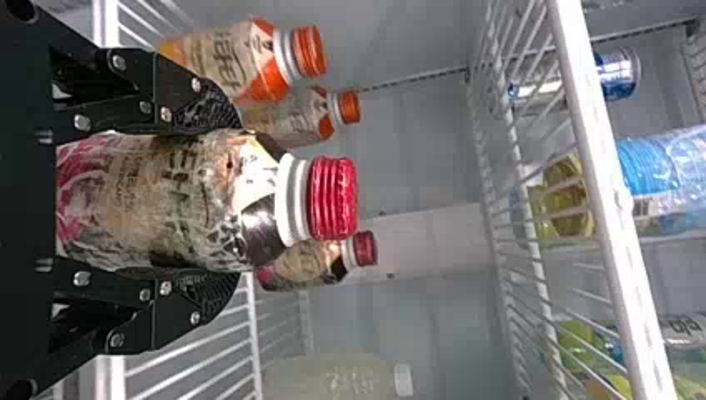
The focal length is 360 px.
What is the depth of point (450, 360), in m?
0.50
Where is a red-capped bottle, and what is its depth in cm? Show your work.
Location: (315, 264)
Edges: (255, 273), (376, 253)
Apparent size = √((376 − 255)² + (273 − 253)²) = 123 px
Real size ≈ 13.2 cm
Distance = focal length × real size / apparent size = 360 × 13.2 / 123 = 38.6 cm
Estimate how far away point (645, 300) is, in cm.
16.0
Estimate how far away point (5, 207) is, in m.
0.08
